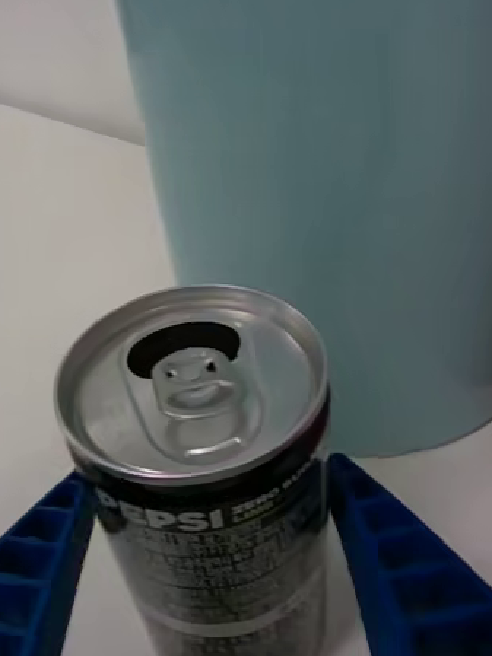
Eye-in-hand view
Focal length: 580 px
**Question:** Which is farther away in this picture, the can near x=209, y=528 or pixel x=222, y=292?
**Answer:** Comparing how far the can near x=209, y=528 and pixel x=222, y=292 are from the camera, the farther is pixel x=222, y=292.

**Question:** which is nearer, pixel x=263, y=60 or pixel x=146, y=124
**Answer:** Looking at pixel x=263, y=60 and pixel x=146, y=124, the camera sits closer to pixel x=263, y=60.

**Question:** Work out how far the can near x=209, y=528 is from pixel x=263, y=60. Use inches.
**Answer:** The Euclidean distance from the can near x=209, y=528 to pixel x=263, y=60 measures 4.0 inches.

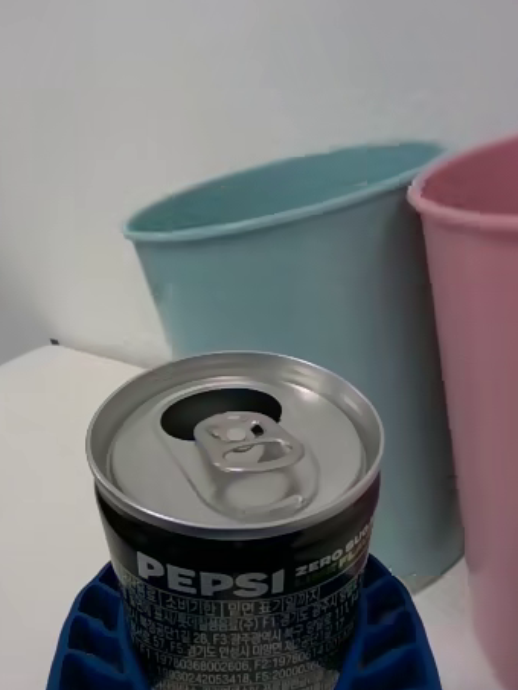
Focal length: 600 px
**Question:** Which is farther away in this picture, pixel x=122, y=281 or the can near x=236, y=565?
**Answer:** Comparing how far pixel x=122, y=281 and the can near x=236, y=565 are from the camera, the farther is pixel x=122, y=281.

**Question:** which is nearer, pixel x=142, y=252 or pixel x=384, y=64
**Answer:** Looking at pixel x=142, y=252 and pixel x=384, y=64, the camera sits closer to pixel x=142, y=252.

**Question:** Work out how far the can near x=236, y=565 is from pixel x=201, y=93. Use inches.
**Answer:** The Euclidean distance from the can near x=236, y=565 to pixel x=201, y=93 measures 16.8 inches.

